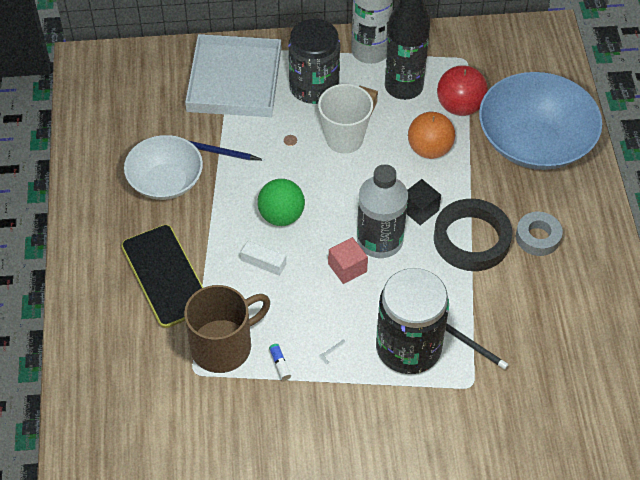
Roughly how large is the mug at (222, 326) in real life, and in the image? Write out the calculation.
True span ~ 11.1 cm
Edges: (213, 371), (231, 288)
Apparent span = sqrt((231 - 213)**2 + (371 - 288)**2) = 85 px
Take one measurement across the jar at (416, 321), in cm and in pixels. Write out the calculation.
True span ~ 8.3 cm
Edges: (378, 318), (445, 324)
Apparent span = sqrt((445 - 378)**2 + (324 - 318)**2) = 67 px
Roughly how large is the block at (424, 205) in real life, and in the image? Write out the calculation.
True span ~ 5.2 cm
Edges: (408, 189), (434, 214)
Apparent span = sqrt((434 - 408)**2 + (214 - 189)**2) = 36 px
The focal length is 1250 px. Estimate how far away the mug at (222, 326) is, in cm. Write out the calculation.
Depth = focal length * true span / apparent span = 1250 * 11.1 / 85 = 163.2 cm
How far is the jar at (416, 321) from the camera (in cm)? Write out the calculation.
Depth = focal length * true span / apparent span = 1250 * 8.3 / 67 = 154.9 cm
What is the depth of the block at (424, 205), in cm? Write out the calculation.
Depth = focal length * true span / apparent span = 1250 * 5.2 / 36 = 180.6 cm
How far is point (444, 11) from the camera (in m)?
2.202
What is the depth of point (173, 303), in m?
1.685
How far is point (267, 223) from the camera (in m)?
1.770
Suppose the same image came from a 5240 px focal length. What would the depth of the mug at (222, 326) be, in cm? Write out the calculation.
Depth = focal length * true span / apparent span = 5240 * 11.1 / 85 = 684.3 cm
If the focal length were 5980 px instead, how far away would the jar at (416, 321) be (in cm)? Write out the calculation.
Depth = focal length * true span / apparent span = 5980 * 8.3 / 67 = 740.8 cm
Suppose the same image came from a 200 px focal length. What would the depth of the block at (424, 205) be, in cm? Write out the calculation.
Depth = focal length * true span / apparent span = 200 * 5.2 / 36 = 28.9 cm
